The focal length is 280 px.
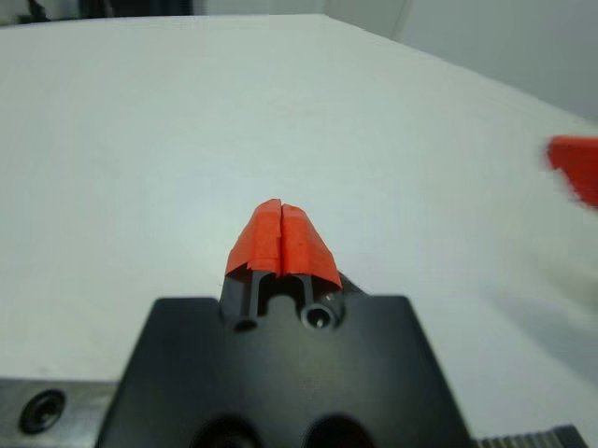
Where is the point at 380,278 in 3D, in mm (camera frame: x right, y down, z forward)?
(54, 23, 153)

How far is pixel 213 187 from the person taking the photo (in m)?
0.180

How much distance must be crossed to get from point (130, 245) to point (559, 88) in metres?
0.731

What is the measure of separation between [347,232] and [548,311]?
12.7 centimetres

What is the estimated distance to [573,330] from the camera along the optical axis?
0.514 ft

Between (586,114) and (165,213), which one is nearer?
(165,213)

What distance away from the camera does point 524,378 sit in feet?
0.432

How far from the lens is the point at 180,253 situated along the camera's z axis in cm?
14.2

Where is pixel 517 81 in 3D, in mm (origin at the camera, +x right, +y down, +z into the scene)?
(454, -298, 531)

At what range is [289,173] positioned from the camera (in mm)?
202

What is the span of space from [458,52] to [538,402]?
0.688 m

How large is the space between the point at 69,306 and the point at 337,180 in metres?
0.173

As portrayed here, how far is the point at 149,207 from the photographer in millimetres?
159

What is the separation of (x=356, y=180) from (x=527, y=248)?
5.01 inches

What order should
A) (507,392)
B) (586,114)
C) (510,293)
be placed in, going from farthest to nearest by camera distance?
(586,114), (510,293), (507,392)

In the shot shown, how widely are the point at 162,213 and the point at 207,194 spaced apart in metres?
0.030

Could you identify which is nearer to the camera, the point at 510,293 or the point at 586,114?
the point at 510,293

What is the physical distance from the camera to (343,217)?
18.0 cm

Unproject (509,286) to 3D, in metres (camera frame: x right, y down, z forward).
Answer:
(0.137, 0.030, 0.168)

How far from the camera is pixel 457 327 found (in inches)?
5.57

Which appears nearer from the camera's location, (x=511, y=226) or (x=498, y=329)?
(x=498, y=329)

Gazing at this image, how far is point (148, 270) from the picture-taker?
133 millimetres

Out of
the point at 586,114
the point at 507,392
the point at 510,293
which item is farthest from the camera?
the point at 586,114
